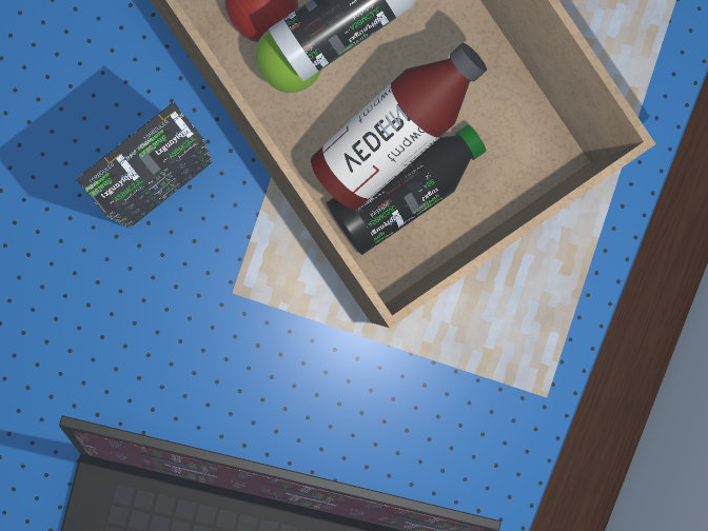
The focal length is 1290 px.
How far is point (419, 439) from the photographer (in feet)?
3.904

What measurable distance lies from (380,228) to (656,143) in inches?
11.16

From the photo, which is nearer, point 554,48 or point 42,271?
point 554,48

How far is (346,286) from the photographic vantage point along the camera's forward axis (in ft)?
3.877

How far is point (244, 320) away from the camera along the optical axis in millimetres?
1180

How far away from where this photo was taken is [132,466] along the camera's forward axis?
115.8 centimetres

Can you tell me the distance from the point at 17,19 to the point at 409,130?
0.387m

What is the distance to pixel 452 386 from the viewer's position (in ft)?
3.915

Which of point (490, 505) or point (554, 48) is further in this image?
point (490, 505)

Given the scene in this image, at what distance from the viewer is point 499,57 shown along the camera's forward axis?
1.198 meters

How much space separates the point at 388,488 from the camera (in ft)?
3.894

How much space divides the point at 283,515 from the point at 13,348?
28.8 cm

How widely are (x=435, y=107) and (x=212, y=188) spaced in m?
0.246

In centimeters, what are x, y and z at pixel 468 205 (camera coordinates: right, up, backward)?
(10.6, 5.5, -119.3)

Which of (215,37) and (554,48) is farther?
(215,37)

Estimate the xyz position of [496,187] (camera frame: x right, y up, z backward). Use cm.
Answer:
(13.2, 7.3, -119.6)

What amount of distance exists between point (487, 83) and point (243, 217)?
257mm

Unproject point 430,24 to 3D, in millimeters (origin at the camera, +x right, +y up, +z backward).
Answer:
(71, 223, -1194)

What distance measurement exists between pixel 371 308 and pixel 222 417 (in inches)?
7.98

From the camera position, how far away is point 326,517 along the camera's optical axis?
1.170 metres

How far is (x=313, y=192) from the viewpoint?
1.183m
